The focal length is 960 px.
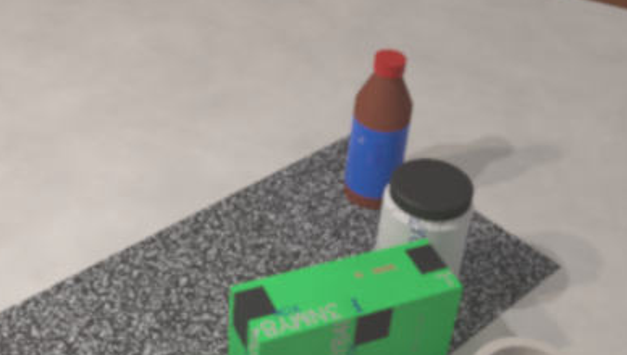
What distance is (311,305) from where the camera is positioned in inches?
27.94

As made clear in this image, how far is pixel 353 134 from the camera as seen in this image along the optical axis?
0.923 m

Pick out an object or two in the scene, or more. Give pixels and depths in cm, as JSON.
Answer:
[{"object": "bottle", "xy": [378, 131], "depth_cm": 89.8}, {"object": "box", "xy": [340, 328], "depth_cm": 70.5}]

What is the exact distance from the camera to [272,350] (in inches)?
27.11

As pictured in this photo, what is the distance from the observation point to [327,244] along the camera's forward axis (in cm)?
91.0

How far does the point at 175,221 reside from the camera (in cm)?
91.9

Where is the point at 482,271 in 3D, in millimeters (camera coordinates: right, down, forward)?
(160, 90, 895)

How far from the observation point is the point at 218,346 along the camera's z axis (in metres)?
0.800

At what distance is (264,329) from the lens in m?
0.688

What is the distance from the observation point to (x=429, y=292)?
729 millimetres
